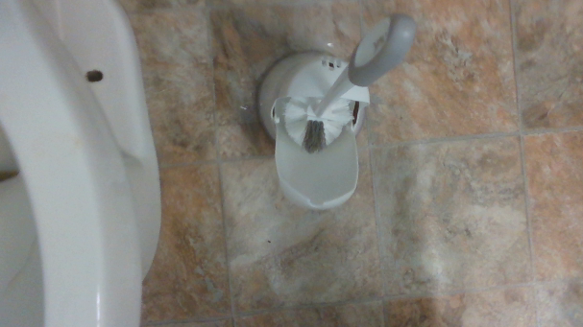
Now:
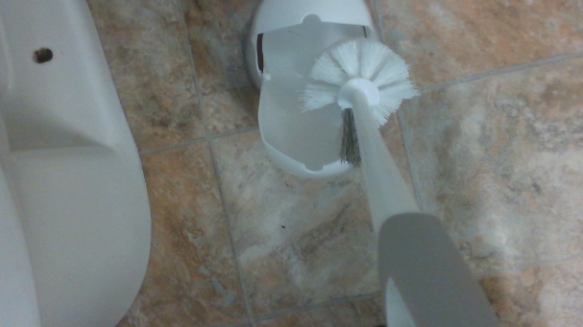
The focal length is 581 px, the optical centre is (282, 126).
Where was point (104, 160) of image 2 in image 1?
[135, 170]
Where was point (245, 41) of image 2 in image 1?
[259, 87]
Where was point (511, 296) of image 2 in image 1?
[441, 315]
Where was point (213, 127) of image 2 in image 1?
[223, 152]
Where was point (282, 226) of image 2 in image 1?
[268, 241]
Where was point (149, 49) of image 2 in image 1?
[180, 83]
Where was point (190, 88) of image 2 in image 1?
[209, 118]
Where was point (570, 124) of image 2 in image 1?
[498, 186]
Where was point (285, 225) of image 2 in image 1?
[271, 240]
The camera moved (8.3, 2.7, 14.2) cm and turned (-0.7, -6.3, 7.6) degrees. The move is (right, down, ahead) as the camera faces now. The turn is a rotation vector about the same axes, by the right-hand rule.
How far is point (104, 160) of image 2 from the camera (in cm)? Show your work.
Match in image 1: (135, 170)
Lens distortion: small
Corrected for the turn = (135, 170) rotated by (0.7, 6.3, -7.6) degrees = (208, 177)
Shift in x = 208 - 104 = 104 px
Pixels from centre = 208 - 282 = -74 px
Depth = (focal length * move right - pixels from centre * move ahead) / shift = (581 * 8.3 - (-74) * 14.2) / 104 = (4822.3 - (-1050.8)) / 104 = 5873.1 / 104 = 56.5 cm
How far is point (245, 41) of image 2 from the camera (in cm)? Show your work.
Match in image 1: (259, 87)
Lens distortion: small
Corrected for the turn = (259, 87) rotated by (0.7, 6.3, -7.6) degrees = (317, 79)
Shift in x = 317 - 245 = 72 px
Pixels from centre = 317 - 282 = 35 px
Depth = (focal length * move right - pixels from centre * move ahead) / shift = (581 * 8.3 - 35 * 14.2) / 72 = (4822.3 - 497) / 72 = 4325.3 / 72 = 60.1 cm
